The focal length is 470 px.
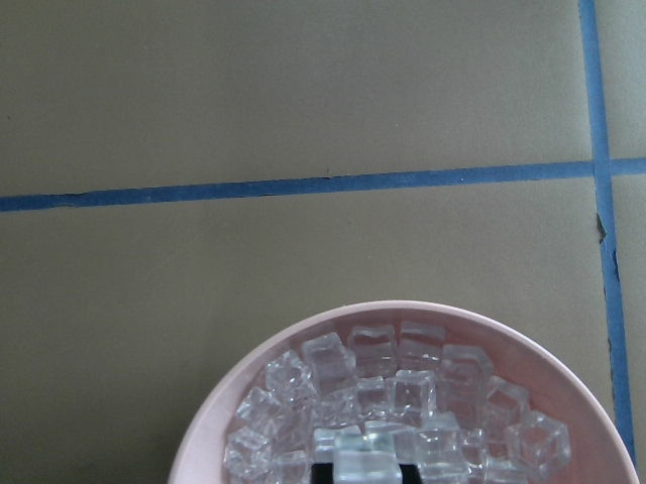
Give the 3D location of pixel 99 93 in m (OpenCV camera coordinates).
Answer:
(-0.150, -0.098, 0.311)

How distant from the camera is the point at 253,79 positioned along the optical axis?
30.8 cm

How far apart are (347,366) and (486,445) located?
8.1 cm

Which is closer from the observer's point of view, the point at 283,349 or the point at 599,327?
the point at 283,349

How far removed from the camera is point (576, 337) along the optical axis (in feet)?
0.958

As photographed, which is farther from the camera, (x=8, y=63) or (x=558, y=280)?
(x=8, y=63)

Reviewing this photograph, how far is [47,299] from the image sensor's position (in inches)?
12.01

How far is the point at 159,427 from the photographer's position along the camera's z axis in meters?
0.298

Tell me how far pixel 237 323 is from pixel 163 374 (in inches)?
2.29

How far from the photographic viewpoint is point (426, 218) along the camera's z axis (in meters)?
0.299

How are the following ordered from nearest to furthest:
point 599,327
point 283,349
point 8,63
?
point 283,349
point 599,327
point 8,63

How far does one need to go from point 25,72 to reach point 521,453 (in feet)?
1.254

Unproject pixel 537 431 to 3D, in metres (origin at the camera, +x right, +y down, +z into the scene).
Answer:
(0.107, 0.096, 0.233)

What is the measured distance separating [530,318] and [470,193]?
0.087m

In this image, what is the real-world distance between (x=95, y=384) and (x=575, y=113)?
0.355 metres

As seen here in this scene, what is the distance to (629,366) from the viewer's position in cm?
29.0

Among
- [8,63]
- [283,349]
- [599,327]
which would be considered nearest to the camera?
[283,349]

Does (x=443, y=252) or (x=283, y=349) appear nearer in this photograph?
(x=283, y=349)

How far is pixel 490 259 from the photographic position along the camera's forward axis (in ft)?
0.973

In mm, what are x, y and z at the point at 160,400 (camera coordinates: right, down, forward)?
(-105, 103, 299)

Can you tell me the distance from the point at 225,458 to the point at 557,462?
6.62 inches

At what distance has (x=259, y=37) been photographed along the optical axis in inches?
12.18

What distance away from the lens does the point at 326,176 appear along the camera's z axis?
0.303m
